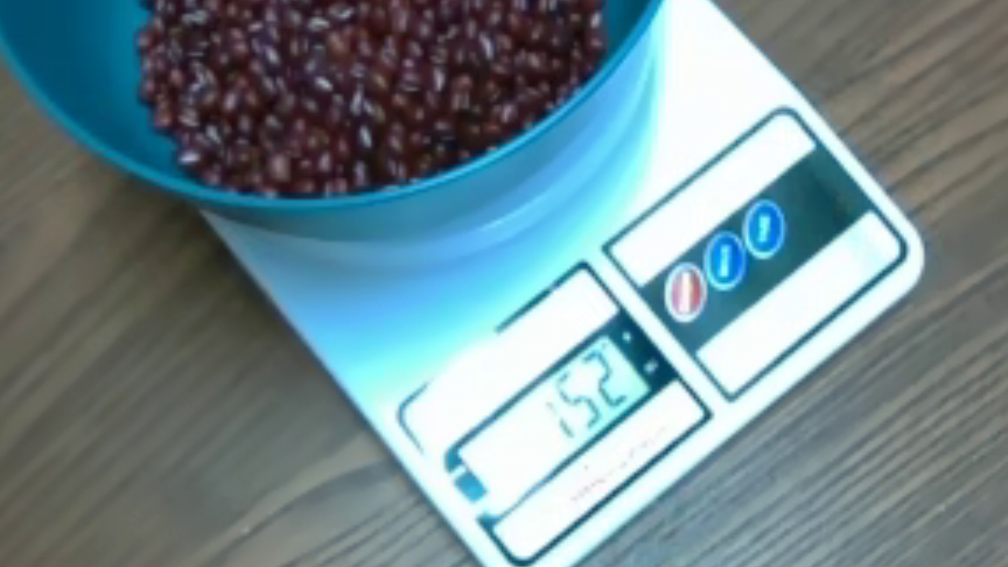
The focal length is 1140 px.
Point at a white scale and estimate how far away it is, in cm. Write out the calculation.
Location: (561, 341)
Endpoints: (364, 413), (782, 78)
Apparent size = √((782 − 364)² + (413 − 78)²) = 536 px
Real size ≈ 15.0 cm
Depth = focal length × real size / apparent size = 1140 × 15.0 / 536 = 31.9 cm
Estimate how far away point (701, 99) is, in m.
0.319
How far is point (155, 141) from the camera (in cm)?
29.4
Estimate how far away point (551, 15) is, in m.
0.298
